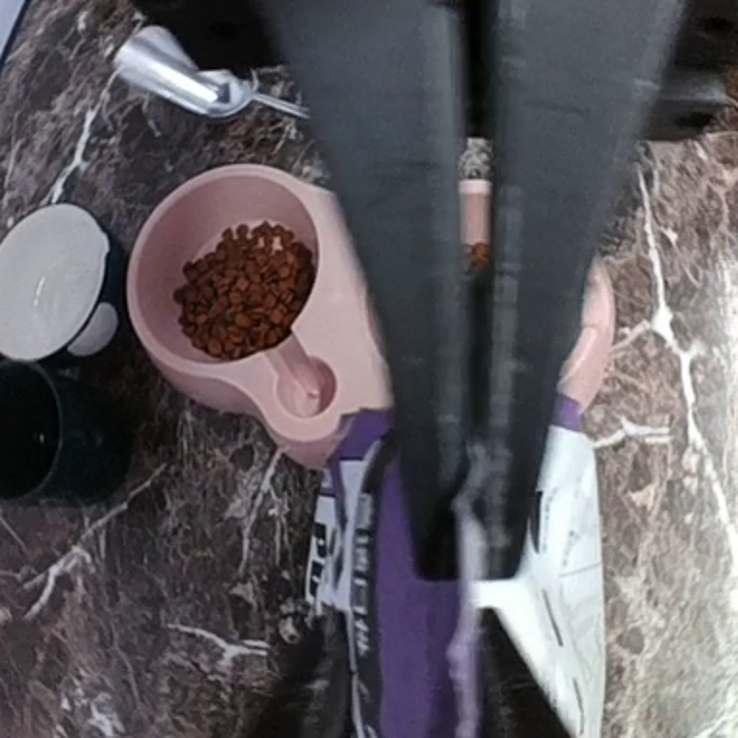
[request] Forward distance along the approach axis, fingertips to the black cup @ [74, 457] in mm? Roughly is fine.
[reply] 214
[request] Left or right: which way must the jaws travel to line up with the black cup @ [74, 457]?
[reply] left
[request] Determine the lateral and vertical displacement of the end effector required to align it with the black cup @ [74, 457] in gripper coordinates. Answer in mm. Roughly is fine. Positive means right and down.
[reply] [-189, 145]
